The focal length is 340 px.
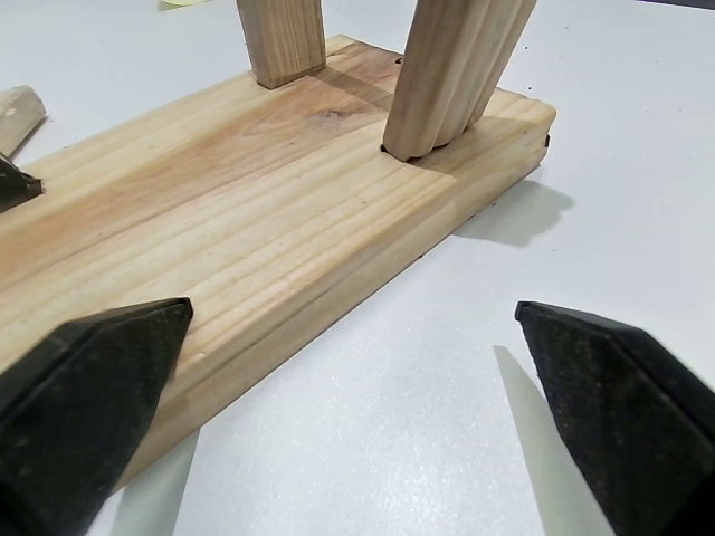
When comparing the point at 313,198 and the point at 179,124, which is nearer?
the point at 313,198

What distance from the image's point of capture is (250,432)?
0.315 ft

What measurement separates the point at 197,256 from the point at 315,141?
0.232 feet

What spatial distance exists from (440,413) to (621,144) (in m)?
0.159

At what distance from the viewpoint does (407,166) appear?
0.126 metres

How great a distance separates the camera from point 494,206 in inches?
5.66

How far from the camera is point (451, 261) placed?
12.7 centimetres

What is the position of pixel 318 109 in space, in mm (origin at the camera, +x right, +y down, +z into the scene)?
(-17, -82, 157)

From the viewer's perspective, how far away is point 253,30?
15.4 cm

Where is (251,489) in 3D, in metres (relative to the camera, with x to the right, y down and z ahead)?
(-0.027, 0.052, 0.087)

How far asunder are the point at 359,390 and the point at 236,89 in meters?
0.163

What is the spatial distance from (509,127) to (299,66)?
110mm

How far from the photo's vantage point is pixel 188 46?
28.1cm

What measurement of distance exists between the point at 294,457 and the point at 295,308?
0.040m

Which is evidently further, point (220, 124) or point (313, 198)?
point (220, 124)

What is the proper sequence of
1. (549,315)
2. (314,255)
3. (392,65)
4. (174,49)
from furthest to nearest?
(174,49)
(392,65)
(314,255)
(549,315)

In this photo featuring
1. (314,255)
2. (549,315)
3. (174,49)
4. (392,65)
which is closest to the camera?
(549,315)

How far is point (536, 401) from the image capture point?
0.096 metres

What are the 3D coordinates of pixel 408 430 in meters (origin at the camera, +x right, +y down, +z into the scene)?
(0.015, 0.040, 0.093)

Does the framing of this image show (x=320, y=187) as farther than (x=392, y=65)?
No

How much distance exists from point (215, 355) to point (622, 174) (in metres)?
0.178

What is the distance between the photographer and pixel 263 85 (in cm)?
17.4

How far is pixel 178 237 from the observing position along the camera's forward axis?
0.369 feet
